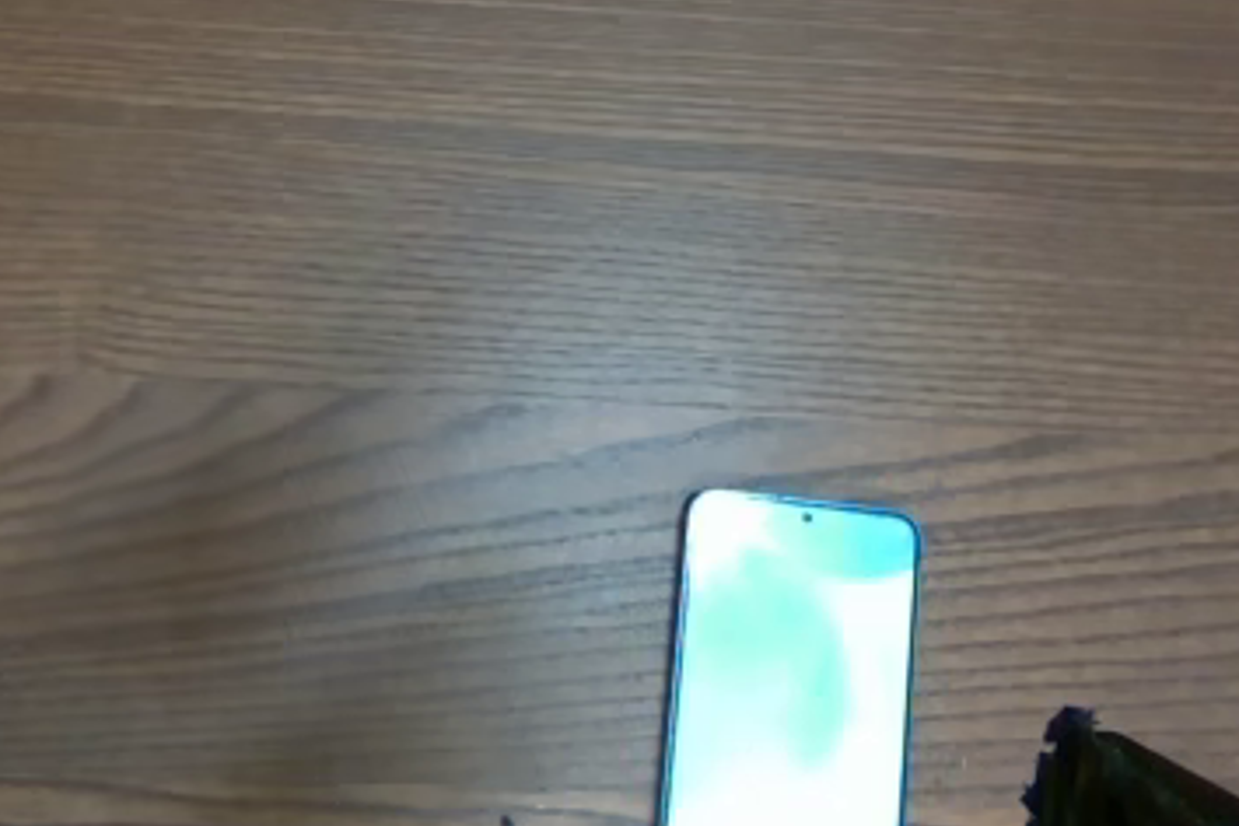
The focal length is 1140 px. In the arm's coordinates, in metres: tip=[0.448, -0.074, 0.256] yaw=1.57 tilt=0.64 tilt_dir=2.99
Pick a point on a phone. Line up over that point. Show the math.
Phone: at (799, 568)
Going straight down, the gripper lands at: (414, 634)
Offset right in the picture ≈ 0.119 m
Offset up in the picture ≈ 0.021 m
Picture right, in the arm's axes = (cos(yaw), sin(yaw)) = (cos(1.57), sin(1.57)) = (0.001, 1.000)
Picture up, in the arm's axes = (-sin(yaw), cos(yaw)) = (-1.000, 0.001)
Move = offset right * picture right + offset up * picture up = 0.119 * (0.001, 1.000) + 0.021 * (-1.000, 0.001) = (-0.021, 0.119) m
New position = tip + move = (0.448, -0.074) + (-0.021, 0.119) = (0.427, 0.045) m
Distance to move = sqrt((-0.021)^2 + 0.119^2) = 0.121 m
Lined up before moving (within 0.02 m)? 0.121 >= 0.02, so no
